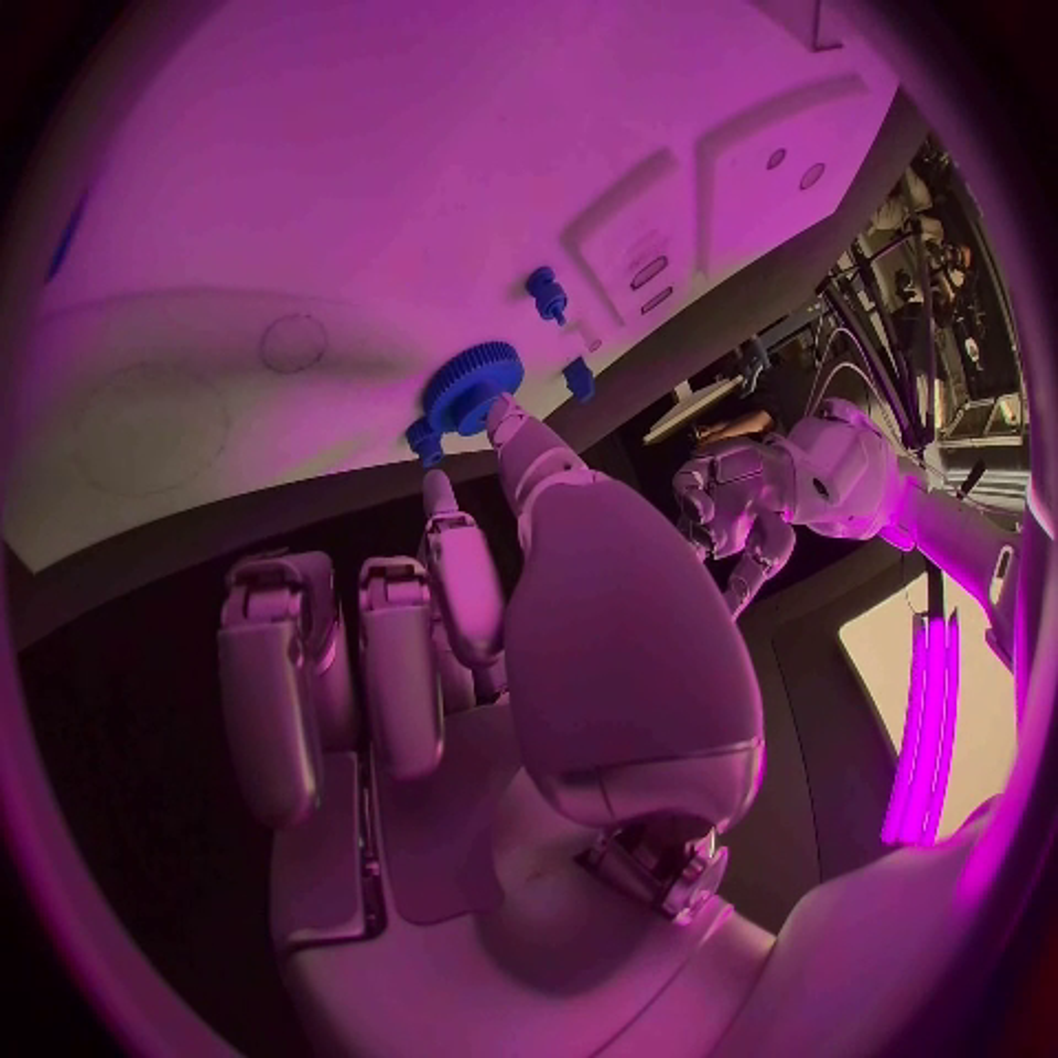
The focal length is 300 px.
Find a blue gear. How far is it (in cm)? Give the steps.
Position in the image: (461, 395)
Edge pixels: (432, 429), (513, 348)
Size in pixels = √((513 − 432)² + (429 − 348)²) = 115 px
Actual size ≈ 5.8 cm
Distance from the camera = focal length × actual size / size in pixels = 300 × 5.8 / 115 = 15.1 cm
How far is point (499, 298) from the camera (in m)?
0.116
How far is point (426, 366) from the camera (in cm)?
13.3
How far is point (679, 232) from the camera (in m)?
0.105
